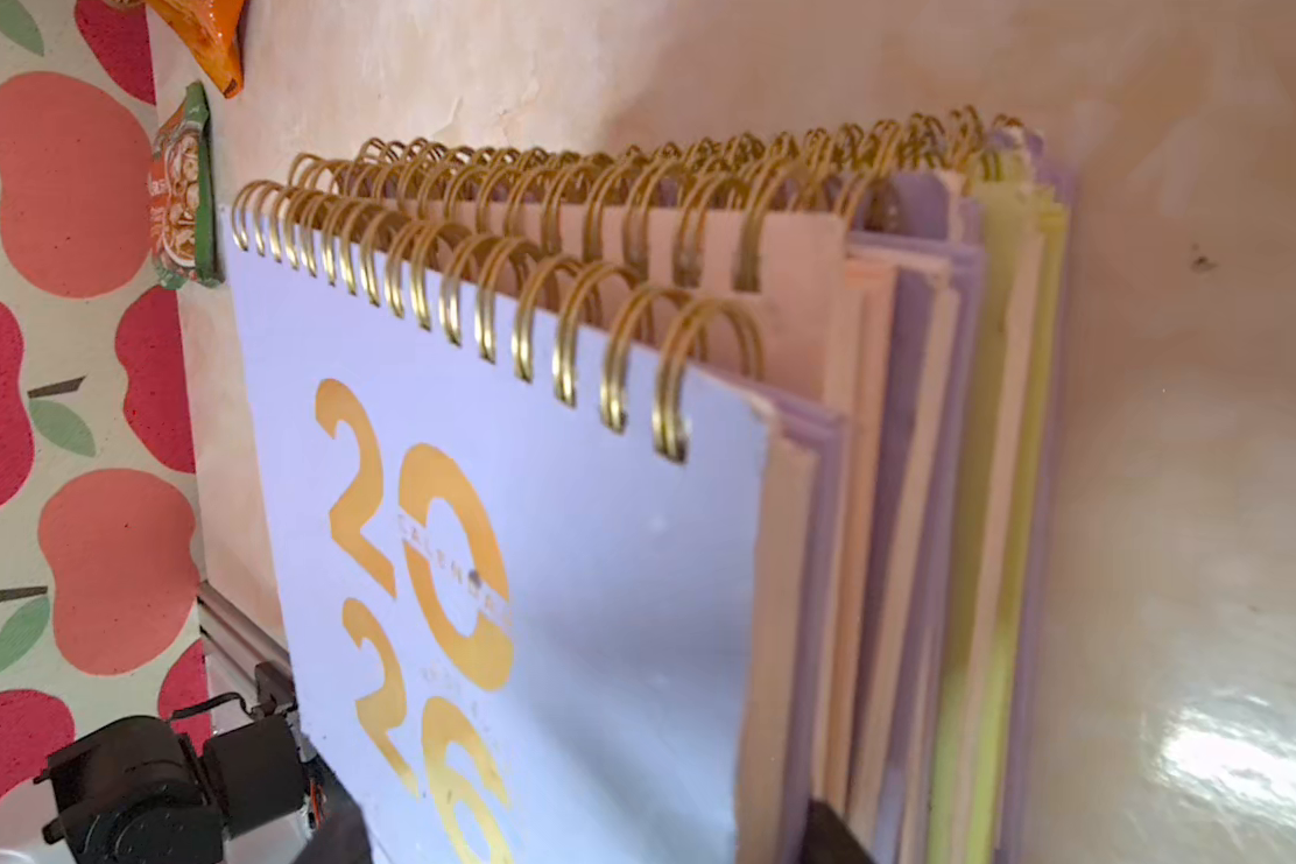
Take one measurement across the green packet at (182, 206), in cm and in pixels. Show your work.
Actual size ≈ 12.5 cm
Opposite edges: (175, 111), (188, 276)
Size in pixels = sqrt((188 - 175)^2 + (276 - 111)^2) = 166 px
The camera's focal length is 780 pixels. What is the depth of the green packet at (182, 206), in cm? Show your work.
Distance = focal length * actual size / size in pixels = 780 * 12.5 / 166 = 58.7 cm
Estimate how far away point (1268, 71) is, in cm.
13.0
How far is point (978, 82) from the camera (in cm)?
16.5
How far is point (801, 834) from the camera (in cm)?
9.8
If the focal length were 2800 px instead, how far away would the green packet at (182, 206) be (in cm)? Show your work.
Distance = focal length * actual size / size in pixels = 2800 * 12.5 / 166 = 210.8 cm
